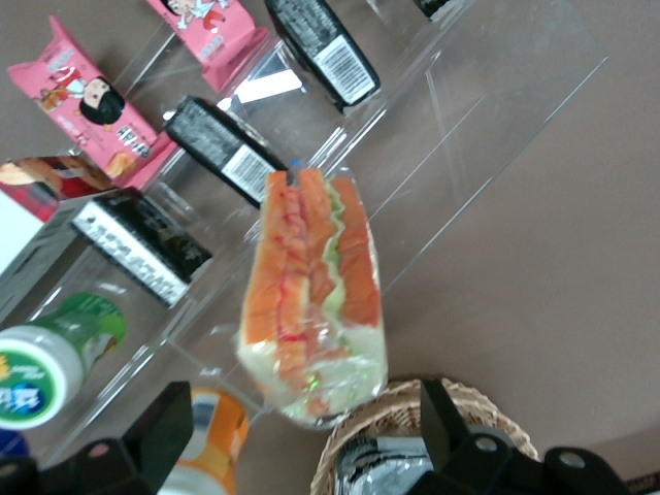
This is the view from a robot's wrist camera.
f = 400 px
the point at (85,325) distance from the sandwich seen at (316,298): 19.2cm
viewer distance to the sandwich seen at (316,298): 13.8cm
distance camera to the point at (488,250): 38.8cm
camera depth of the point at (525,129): 36.5cm
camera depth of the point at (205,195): 35.2cm
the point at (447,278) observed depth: 39.2cm
